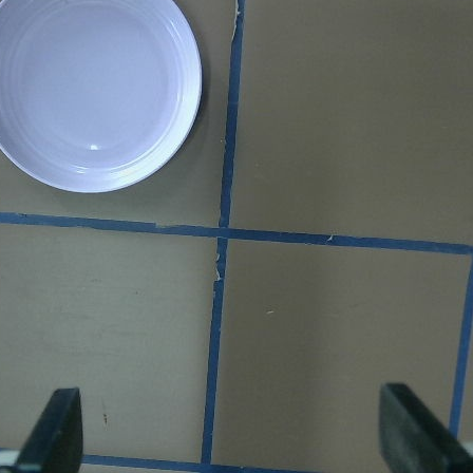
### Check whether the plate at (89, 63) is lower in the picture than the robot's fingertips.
No.

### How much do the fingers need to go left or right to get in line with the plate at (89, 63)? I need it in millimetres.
Probably 107 millimetres to the left.

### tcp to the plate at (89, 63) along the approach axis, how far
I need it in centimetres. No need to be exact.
31 centimetres.

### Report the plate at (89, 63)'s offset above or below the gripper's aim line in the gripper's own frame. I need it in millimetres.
It's 169 millimetres up.

